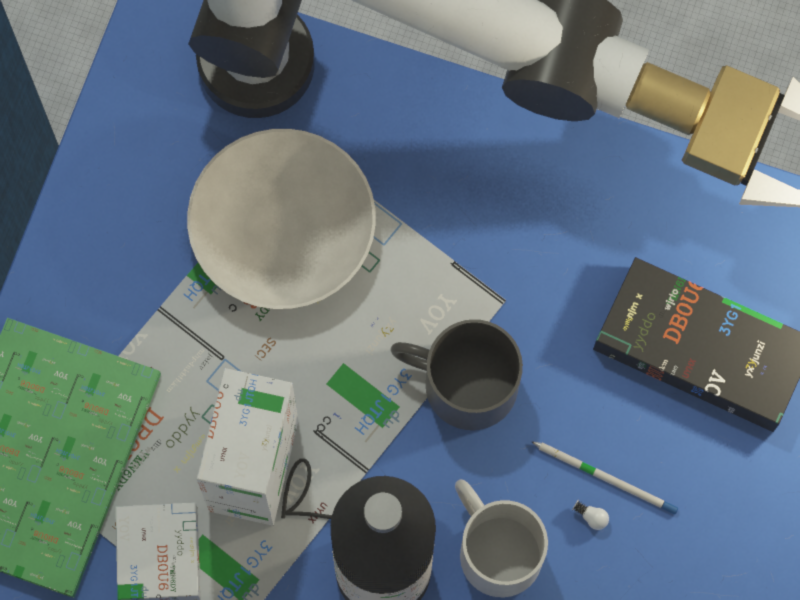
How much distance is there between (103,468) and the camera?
228.1cm

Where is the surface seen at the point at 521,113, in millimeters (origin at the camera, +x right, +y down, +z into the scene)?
(118, -181, 2392)

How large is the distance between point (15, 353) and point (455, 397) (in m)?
0.414

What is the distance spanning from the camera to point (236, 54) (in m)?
2.248

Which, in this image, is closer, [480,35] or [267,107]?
[480,35]

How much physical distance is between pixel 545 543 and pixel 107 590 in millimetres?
407

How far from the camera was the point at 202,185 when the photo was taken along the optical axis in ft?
7.647

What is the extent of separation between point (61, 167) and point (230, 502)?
391mm

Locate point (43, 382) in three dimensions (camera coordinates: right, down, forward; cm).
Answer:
(-33.3, 7.7, 230.2)

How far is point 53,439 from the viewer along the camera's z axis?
2288 millimetres

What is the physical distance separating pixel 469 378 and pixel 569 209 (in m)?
0.194

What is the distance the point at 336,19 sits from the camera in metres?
3.408

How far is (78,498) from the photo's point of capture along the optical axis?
7.460ft

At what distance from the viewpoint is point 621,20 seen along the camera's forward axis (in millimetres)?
2224

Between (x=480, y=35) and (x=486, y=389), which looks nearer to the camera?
(x=480, y=35)

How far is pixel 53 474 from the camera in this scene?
228.0 centimetres
